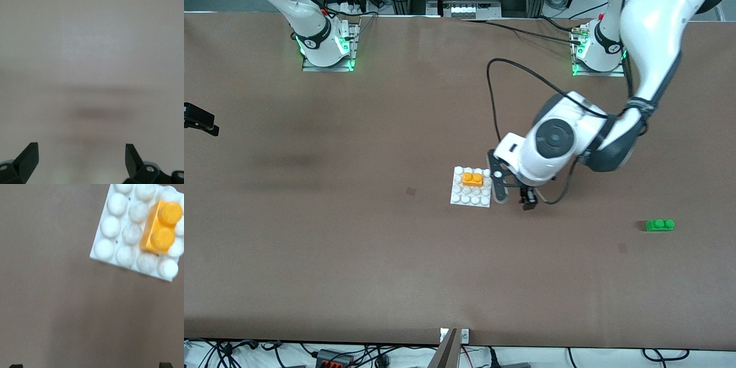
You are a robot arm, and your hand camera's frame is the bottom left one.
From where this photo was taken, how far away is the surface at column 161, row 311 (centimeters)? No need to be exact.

34

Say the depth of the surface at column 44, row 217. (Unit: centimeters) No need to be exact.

33

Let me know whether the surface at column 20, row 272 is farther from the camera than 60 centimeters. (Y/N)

N

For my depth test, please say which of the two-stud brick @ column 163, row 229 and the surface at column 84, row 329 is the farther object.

surface at column 84, row 329

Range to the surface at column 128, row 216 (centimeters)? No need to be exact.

32

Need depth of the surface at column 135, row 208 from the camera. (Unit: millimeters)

308

